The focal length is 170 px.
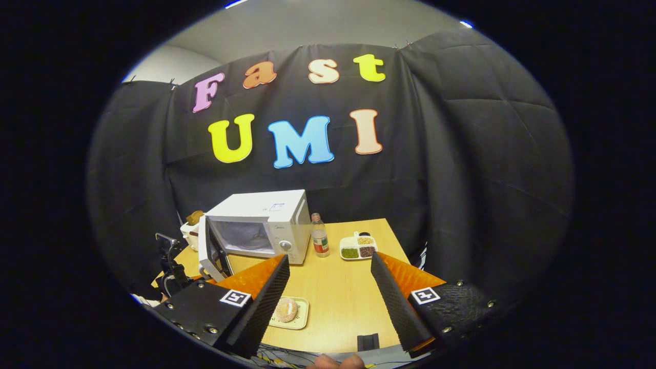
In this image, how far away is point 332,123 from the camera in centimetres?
83.7

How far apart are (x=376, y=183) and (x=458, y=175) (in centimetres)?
47.4

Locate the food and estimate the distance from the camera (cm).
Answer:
[286, 309], 33.9 cm

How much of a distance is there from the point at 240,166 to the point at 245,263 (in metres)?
0.62

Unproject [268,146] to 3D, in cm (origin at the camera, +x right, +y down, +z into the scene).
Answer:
(-34.3, -26.8, 85.6)

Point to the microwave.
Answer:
(261, 225)

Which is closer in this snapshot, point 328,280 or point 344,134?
point 328,280

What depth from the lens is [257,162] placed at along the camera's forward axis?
2.869ft

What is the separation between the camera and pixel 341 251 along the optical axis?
611mm

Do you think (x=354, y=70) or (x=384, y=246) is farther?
(x=354, y=70)

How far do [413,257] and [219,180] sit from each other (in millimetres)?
1436

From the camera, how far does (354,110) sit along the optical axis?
2.679 feet

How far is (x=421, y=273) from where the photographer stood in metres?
0.09

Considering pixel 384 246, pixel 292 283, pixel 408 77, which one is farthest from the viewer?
pixel 408 77

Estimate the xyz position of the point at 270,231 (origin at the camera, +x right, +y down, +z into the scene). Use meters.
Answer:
(-0.190, 0.159, 0.496)

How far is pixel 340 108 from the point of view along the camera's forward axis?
81.4cm

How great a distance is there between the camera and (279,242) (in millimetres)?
509

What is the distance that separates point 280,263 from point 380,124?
92.2 centimetres

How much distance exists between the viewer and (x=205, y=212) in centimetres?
91.0
